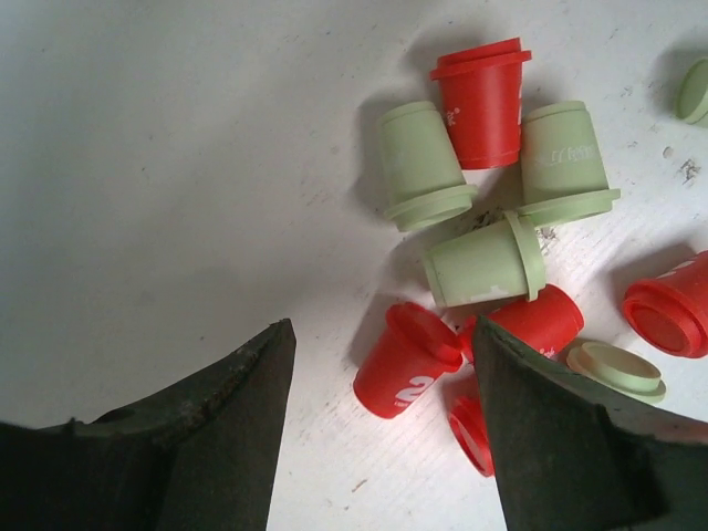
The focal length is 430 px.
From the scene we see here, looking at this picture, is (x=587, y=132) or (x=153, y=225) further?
(x=153, y=225)

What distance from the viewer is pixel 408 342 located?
0.165 m

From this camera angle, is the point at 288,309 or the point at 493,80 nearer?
the point at 493,80

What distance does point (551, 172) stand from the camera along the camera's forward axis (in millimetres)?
157

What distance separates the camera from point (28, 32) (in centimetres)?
17.6

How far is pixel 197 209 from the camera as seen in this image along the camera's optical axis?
0.613 feet

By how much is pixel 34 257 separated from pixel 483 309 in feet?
0.661

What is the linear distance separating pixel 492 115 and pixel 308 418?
15.2cm

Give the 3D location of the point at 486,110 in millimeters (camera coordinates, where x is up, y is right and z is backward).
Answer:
(56, 46, -153)

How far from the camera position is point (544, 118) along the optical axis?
0.521ft

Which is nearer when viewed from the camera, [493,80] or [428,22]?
[493,80]

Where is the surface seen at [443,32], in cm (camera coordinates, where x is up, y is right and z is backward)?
(9.5, 3.6, -17.5)

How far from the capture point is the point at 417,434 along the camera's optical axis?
204mm

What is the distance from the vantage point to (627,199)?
7.31 inches

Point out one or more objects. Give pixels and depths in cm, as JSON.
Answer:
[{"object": "white desk", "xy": [166, 133], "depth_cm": 18.2}]

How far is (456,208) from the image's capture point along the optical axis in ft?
0.512

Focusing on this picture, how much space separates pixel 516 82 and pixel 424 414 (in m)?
0.145

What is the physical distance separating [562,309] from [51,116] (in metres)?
0.225
